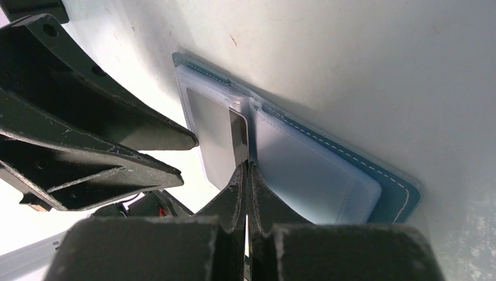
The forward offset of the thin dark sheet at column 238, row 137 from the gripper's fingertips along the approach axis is 0.4in.
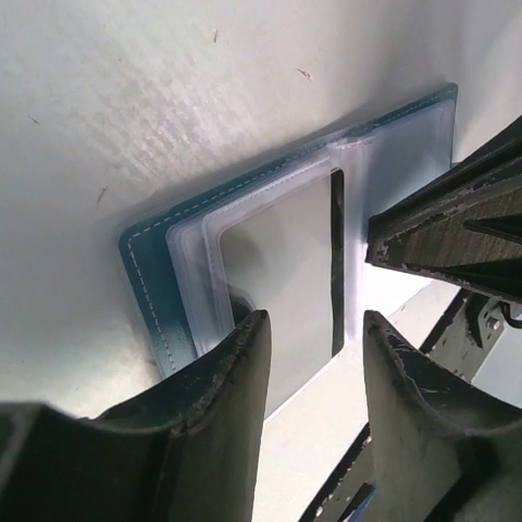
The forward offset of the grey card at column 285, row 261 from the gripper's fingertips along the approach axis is 1.0in.
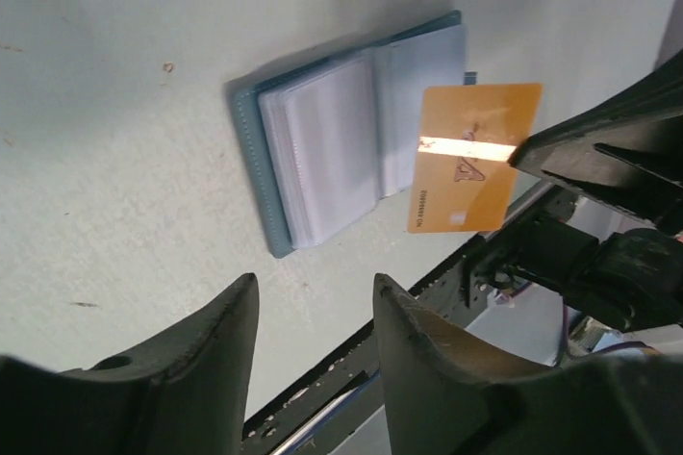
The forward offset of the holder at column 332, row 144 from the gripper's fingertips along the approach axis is 3.8in.
